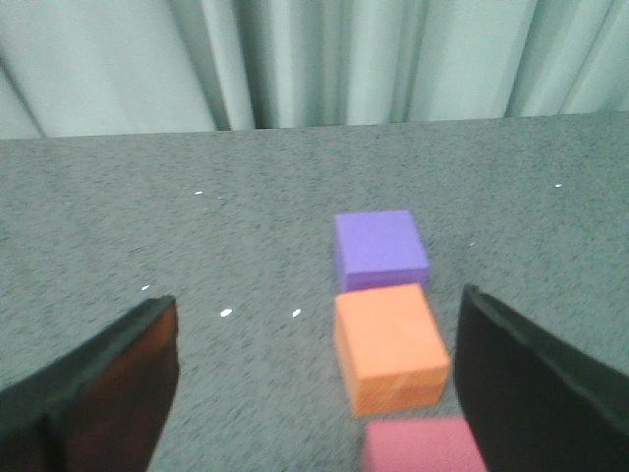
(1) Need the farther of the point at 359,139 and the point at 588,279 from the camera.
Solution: point at 359,139
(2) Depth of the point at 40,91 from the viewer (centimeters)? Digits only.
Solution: 53.1
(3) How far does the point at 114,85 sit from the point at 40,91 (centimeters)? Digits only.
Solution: 8.3
